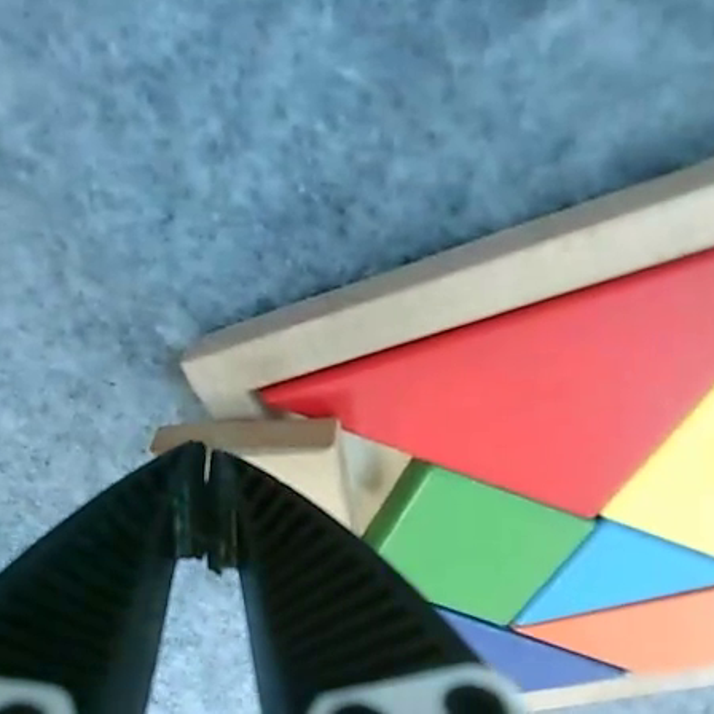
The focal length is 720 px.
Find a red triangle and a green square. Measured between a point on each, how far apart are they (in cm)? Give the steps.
Red triangle: pixel (547, 399), depth ~ 12.4 cm
Green square: pixel (475, 545), depth ~ 14.4 cm
Gap in the image plane ~ 3.2 cm
Depth gap = 14.4 - 12.4 = 2.0 cm
Total distance = sqrt(gap in the image plane**2 + depth gap**2) = sqrt(3.2**2 + 2.0**2) = 3.8 cm
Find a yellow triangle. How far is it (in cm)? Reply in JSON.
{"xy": [689, 498], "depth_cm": 13.2}
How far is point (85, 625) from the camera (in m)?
0.085
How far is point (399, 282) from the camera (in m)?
0.120
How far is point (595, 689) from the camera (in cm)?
16.5
